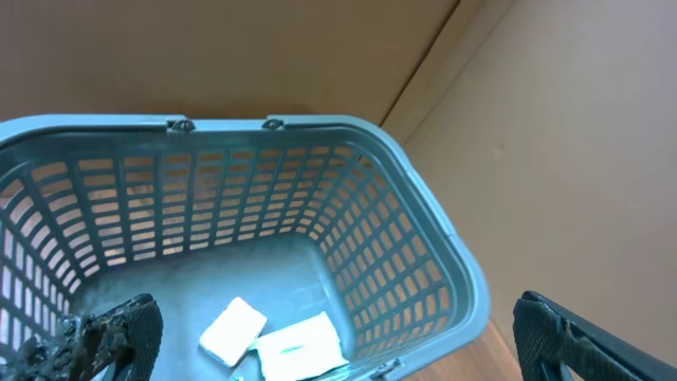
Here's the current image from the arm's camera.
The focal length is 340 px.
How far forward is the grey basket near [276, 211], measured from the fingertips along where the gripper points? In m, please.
0.388m
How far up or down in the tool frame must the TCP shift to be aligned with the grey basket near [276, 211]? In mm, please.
186mm down
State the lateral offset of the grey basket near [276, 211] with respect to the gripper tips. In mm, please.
97mm left
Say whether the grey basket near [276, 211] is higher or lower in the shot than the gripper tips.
higher
